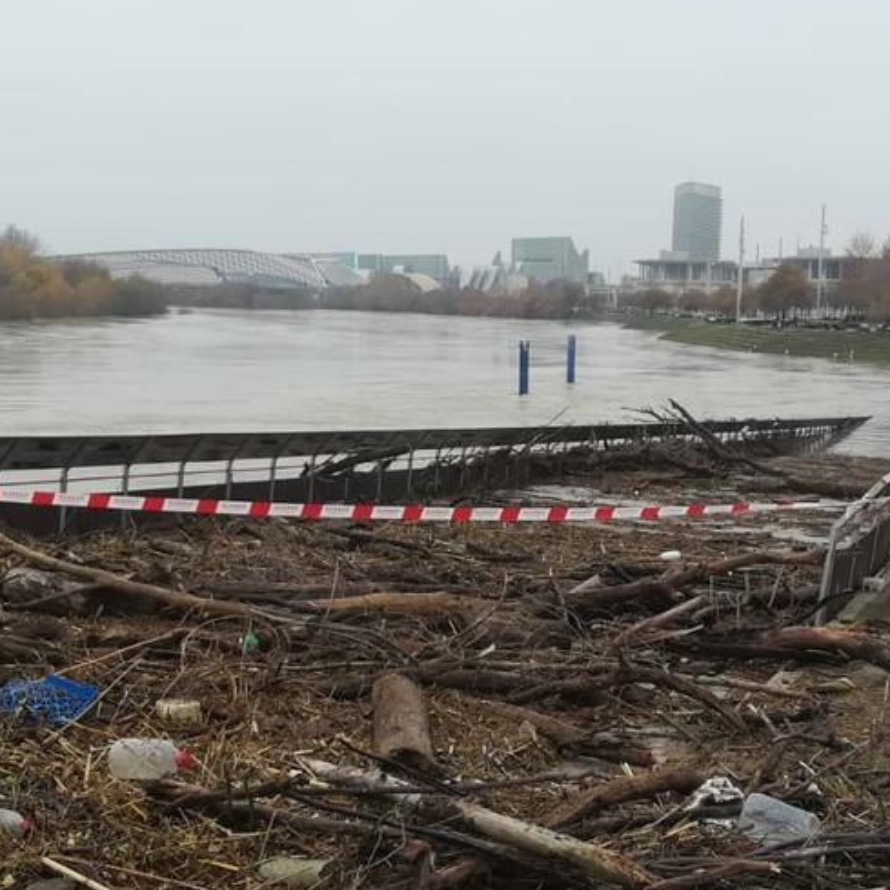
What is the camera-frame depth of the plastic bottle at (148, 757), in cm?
612.5
